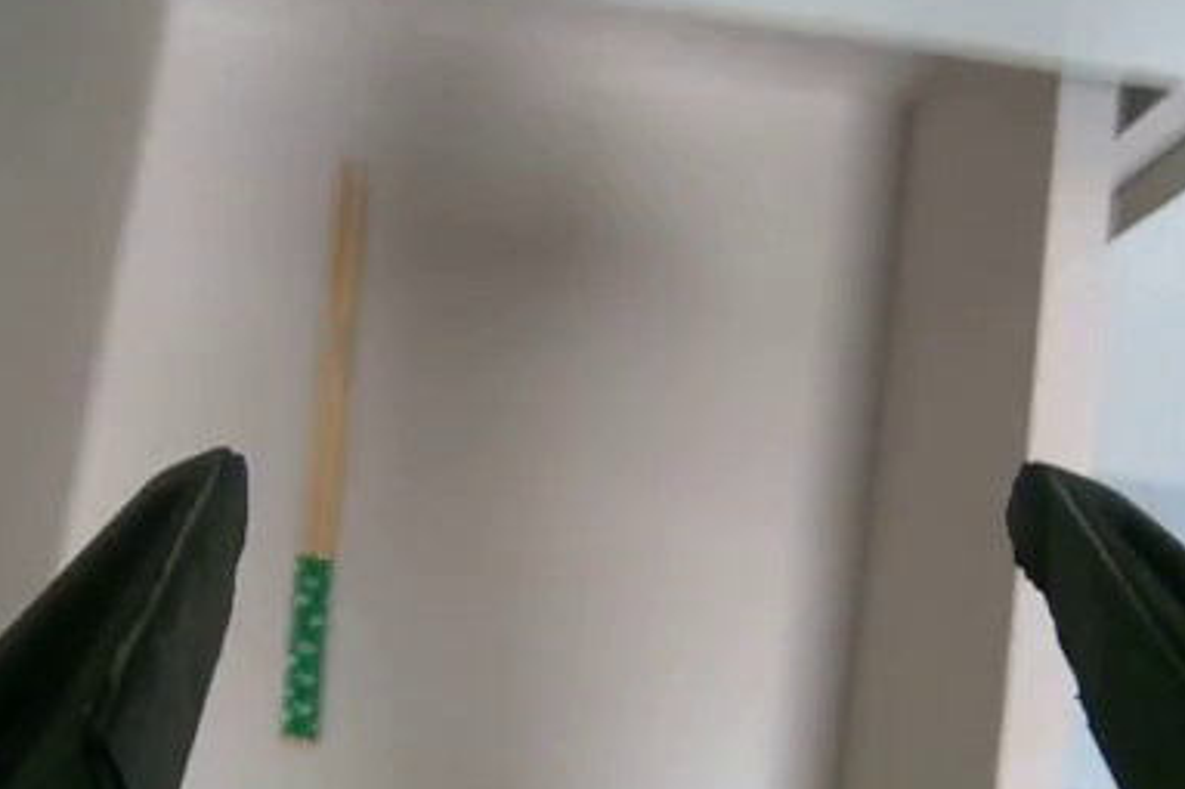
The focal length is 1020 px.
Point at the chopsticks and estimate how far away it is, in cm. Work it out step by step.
Pixel: (323, 450)
Endpoints: (299, 741), (352, 165)
Span in pixels = √((352 - 299)² + (741 - 165)²) = 578 px
Physical span ≈ 23.9 cm
Distance = focal length · physical span / span in pixels = 1020 · 23.9 / 578 = 42.2 cm
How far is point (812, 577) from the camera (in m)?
0.42
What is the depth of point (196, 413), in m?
0.41
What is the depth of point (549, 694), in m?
0.41
